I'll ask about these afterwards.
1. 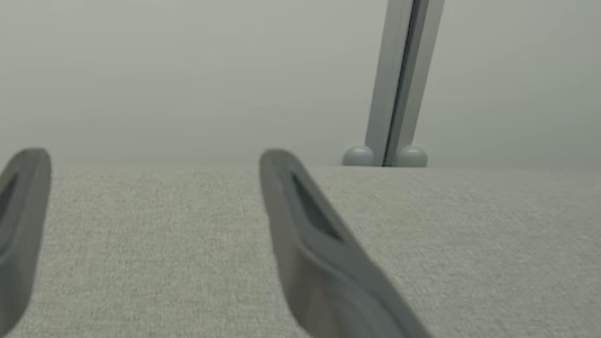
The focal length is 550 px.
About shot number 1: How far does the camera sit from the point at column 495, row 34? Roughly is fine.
Approximately 29 in.
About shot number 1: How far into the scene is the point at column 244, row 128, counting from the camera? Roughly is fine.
Approximately 29 in.
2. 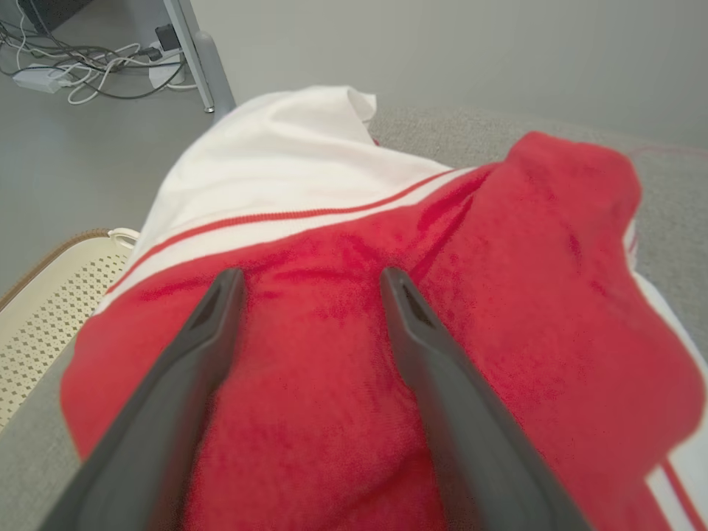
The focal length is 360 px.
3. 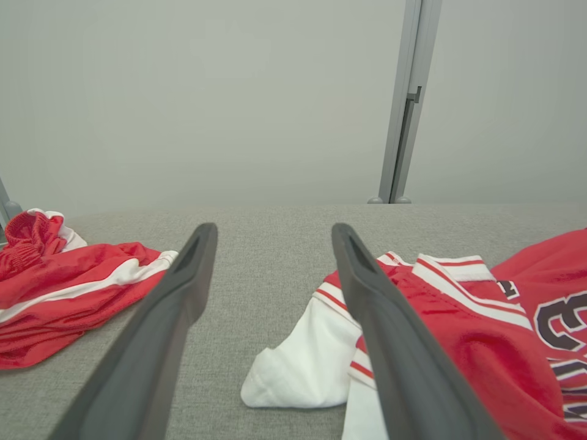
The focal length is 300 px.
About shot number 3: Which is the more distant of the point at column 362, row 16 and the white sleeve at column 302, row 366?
The point at column 362, row 16.
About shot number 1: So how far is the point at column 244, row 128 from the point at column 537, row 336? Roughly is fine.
Approximately 19 in.
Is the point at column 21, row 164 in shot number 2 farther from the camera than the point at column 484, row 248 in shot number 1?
Yes.
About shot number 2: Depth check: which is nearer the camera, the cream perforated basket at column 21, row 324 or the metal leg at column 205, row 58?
The cream perforated basket.
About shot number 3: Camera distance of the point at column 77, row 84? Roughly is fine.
Approximately 24 in.
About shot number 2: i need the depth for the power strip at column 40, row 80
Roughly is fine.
Approximately 41 in.
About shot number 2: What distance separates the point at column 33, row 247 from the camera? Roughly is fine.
Approximately 29 in.
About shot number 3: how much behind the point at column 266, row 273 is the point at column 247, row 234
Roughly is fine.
Approximately 3 in.
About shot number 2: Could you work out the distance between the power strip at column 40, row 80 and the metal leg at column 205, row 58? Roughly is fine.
Approximately 34 in.
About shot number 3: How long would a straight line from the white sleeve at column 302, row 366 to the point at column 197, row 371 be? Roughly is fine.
Approximately 3 in.
